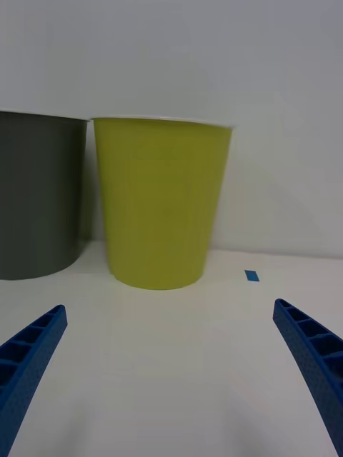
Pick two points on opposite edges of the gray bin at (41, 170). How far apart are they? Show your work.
True span ≈ 22.5 cm
Edge pixels: (43, 116), (43, 275)
Span in the image = 275 - 116 = 159 px
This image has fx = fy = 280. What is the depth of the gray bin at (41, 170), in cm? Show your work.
Depth = focal length · true span / span in the image = 280 · 22.5 / 159 = 39.6 cm
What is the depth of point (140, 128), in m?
0.318
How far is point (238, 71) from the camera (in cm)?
45.3
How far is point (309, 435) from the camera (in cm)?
21.2
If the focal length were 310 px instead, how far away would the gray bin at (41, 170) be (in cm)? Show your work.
Depth = focal length · true span / span in the image = 310 · 22.5 / 159 = 43.9 cm
